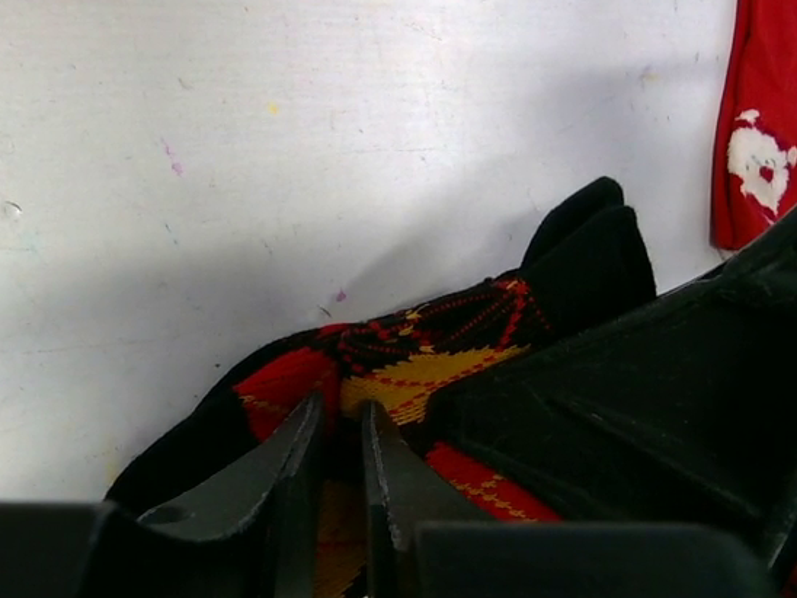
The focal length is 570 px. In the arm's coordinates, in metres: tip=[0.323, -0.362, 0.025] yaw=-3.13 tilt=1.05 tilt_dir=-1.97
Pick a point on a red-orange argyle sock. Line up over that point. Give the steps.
Red-orange argyle sock: at (585, 271)
Spot straight below the gripper: (341, 411)
Offset right in the image ≈ 0.031 m
Offset up in the image ≈ 0.034 m
Image right, in the arm's axes = (cos(yaw), sin(yaw)) = (cos(-3.13), sin(-3.13)) = (-1.000, -0.012)
Image up, in the arm's axes = (-sin(yaw), cos(yaw)) = (0.012, -1.000)
Move = offset right × image right + offset up × image up = 0.031 × (-1.000, -0.012) + 0.034 × (0.012, -1.000) = (-0.031, -0.034) m
Goal = tip + move = (0.323, -0.362) + (-0.031, -0.034) = (0.292, -0.396) m
Length of the move = √((-0.031)² + (-0.034)²) = 0.046 m
Lined up already (within 0.02 m)? 0.046 ≥ 0.02, so no
